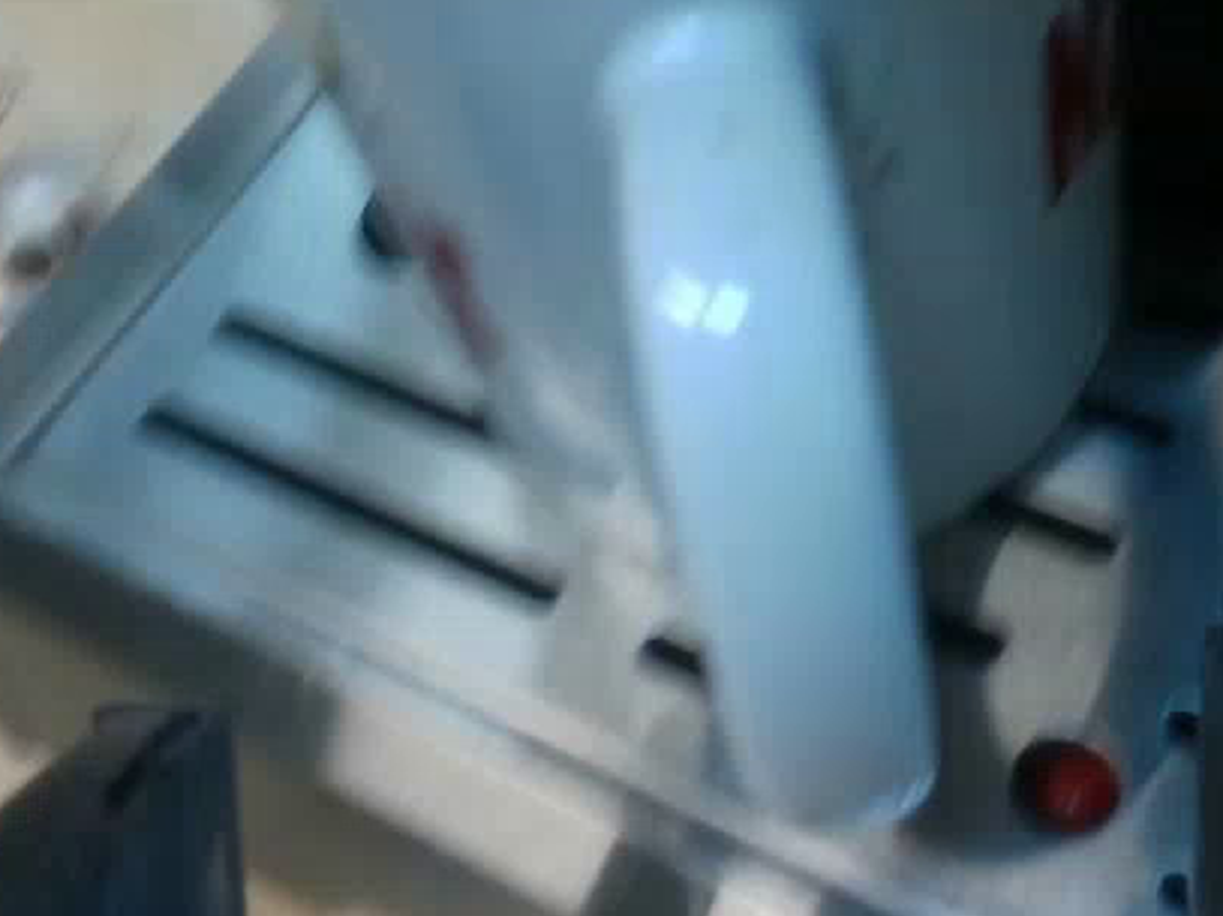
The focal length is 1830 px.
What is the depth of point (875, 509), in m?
0.128
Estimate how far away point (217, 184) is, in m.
0.261
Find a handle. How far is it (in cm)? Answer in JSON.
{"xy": [758, 388], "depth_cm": 12.3}
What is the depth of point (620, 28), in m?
0.136
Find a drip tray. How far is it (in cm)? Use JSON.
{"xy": [226, 479], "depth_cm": 22.7}
